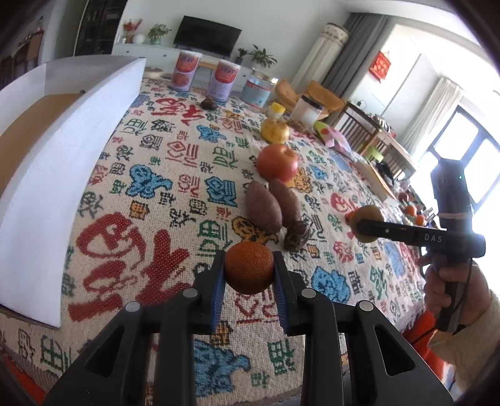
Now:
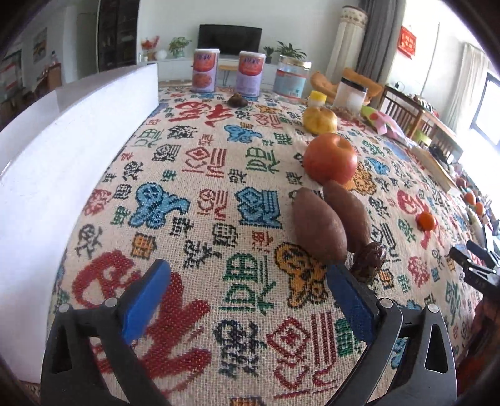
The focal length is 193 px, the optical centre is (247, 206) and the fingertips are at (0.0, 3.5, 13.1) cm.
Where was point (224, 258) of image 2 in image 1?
[198, 222]
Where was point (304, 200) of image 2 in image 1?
[253, 189]
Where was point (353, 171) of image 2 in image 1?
[294, 174]
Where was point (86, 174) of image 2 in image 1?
[92, 153]
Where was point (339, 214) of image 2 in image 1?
[278, 200]
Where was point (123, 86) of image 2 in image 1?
[120, 80]
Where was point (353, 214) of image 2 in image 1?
[287, 201]
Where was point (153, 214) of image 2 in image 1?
[145, 188]
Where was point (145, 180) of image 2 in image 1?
[136, 162]
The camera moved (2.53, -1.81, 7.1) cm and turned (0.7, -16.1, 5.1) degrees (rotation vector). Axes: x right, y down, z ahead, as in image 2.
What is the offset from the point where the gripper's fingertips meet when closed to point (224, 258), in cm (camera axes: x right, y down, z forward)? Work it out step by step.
Same point in image 1: (198, 222)
Lens distortion: small
Corrected for the turn = (198, 222) rotated by (-0.7, 16.1, -5.1) degrees = (255, 226)
Shift in y = 226 − 258 = -32 px
Pixels from centre = 226 − 206 = 20 px
Depth = (focal length × move down − pixels from centre × move ahead) ÷ shift = (193 × (-1.81) − 20 × 7.1) ÷ (-32) = (-349.33 − 142) ÷ (-32) = -491.33 ÷ (-32) = 15.4 cm
Right of the camera = (x − centre x) × depth ÷ focal length = (224 − 247) × 15.4 ÷ 193 = -1.8 cm
Down from the camera = (y − centre y) × depth ÷ focal length = (258 − 206) × 15.4 ÷ 193 = 4.1 cm
From the fingertips = (right, down, depth) − fingertips = (-1.8, 4.1, 15.4) − (0.0, 3.5, 13.1) = (-1.8, 0.6, 2.3) cm
Between the fingers? no
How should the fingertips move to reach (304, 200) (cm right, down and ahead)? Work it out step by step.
Same point in image 1: (253, 189)
Lens distortion: too large to triangulate
Estimated depth ≈ 16.2 cm
Right of the camera ≈ 4.9 cm
Down from the camera ≈ -0.6 cm
From the fingertips = (right, down, depth) − fingertips = (4.9, -0.6, 16.2) − (0.0, 3.5, 13.1) = (4.9, -4.1, 3.1) cm
Between the fingers? no
